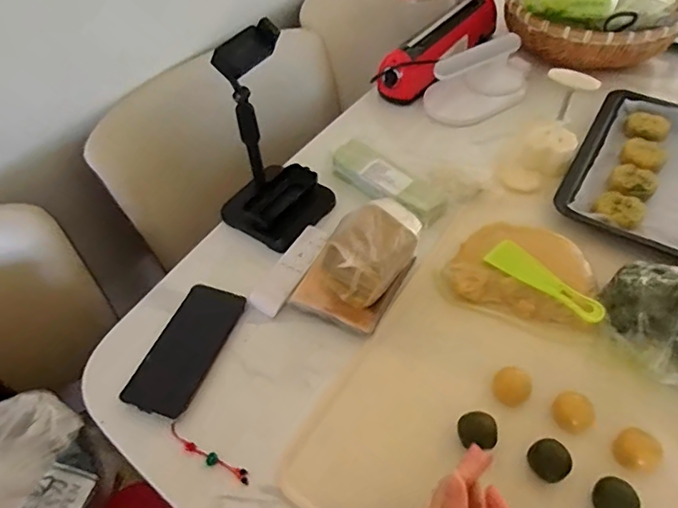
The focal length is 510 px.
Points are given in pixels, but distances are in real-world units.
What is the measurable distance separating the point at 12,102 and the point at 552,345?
67.8cm

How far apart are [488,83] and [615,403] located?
0.55m

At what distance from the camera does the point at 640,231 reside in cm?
66.0

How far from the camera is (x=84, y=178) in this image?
80.6 cm

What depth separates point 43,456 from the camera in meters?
0.54

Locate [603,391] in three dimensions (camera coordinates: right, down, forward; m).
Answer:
(0.275, 0.143, 0.531)

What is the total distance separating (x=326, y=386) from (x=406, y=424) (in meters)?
0.10

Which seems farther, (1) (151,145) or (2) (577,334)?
(1) (151,145)

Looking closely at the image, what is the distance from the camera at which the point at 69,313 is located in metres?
0.75

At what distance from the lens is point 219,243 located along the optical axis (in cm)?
70.5

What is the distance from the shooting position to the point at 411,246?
575mm

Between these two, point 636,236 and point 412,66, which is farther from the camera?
point 412,66

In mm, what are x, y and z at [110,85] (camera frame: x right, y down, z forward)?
(-326, -242, 736)

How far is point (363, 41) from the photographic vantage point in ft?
3.27

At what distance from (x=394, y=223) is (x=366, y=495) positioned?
0.28m

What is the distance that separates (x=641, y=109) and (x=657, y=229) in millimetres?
228

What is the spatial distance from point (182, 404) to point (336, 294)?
0.20 m

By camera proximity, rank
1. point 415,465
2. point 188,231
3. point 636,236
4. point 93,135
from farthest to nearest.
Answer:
1. point 188,231
2. point 93,135
3. point 636,236
4. point 415,465

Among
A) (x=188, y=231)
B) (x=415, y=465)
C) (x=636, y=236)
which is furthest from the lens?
(x=188, y=231)

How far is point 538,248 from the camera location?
62.0cm

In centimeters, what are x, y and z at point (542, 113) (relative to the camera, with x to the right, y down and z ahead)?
(33.5, -23.0, 83.2)

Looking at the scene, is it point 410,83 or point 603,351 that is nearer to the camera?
point 603,351

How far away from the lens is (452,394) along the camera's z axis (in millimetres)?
540
